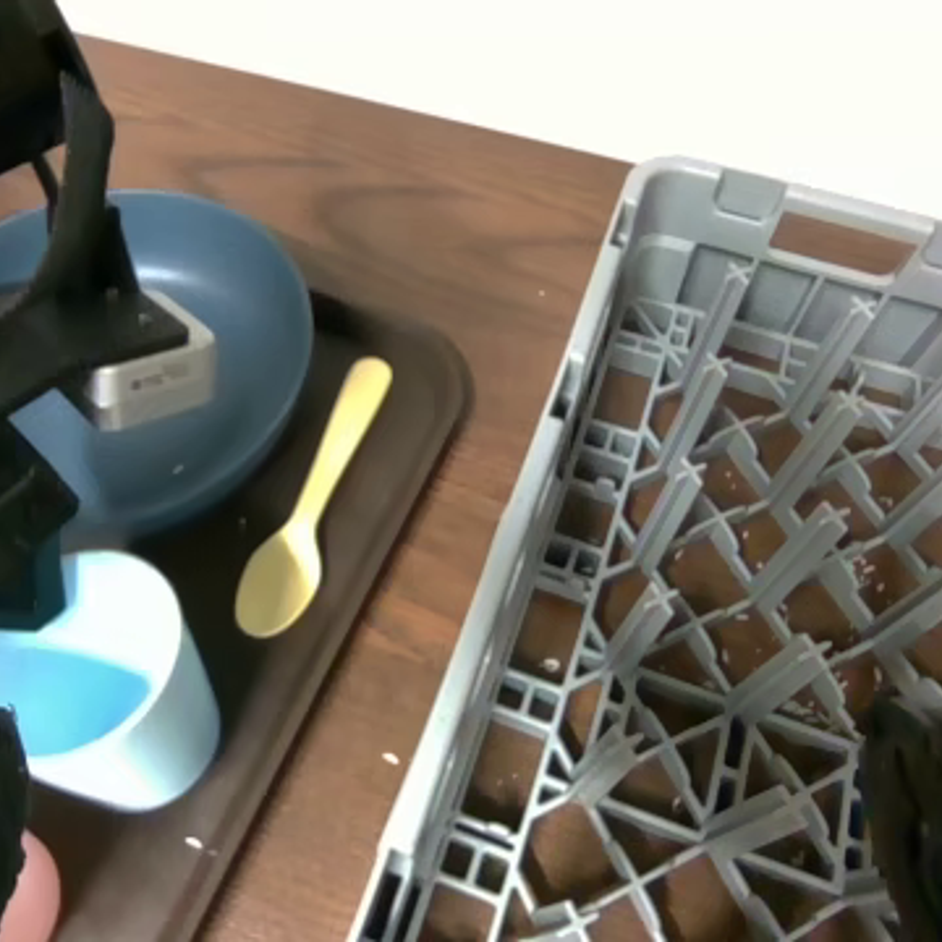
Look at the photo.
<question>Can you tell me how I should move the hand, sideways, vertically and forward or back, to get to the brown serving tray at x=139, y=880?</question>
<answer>111 mm to the left, then 209 mm down, then 157 mm forward</answer>
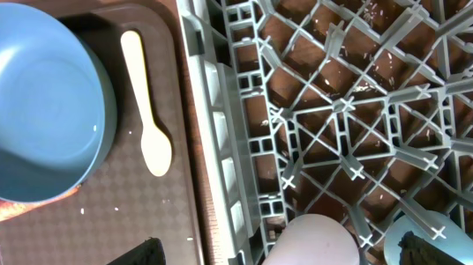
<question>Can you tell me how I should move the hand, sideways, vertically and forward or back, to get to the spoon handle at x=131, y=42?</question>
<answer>160 mm to the left, then 56 mm up, then 260 mm forward</answer>
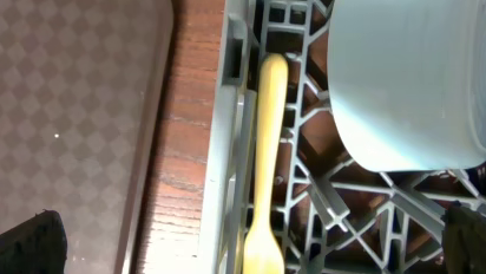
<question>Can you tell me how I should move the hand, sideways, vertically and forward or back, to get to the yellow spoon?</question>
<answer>9 mm to the right, then 117 mm down, then 103 mm forward</answer>
